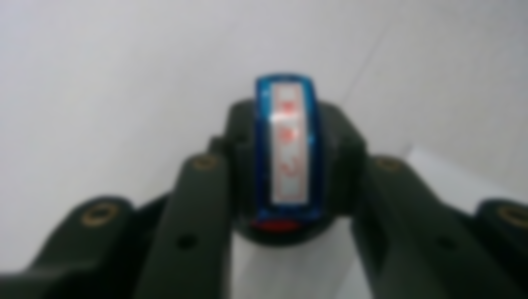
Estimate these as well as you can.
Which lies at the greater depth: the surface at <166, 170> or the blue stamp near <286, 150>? The surface at <166, 170>.
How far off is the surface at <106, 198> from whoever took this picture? 66 mm.
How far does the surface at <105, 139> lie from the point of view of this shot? 155 mm.
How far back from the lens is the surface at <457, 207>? 136 mm.
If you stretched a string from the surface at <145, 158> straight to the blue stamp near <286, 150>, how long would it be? 93 mm.
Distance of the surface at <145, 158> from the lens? 150 mm.
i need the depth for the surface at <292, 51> 168 mm.
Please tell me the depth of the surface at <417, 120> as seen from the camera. 151 mm.
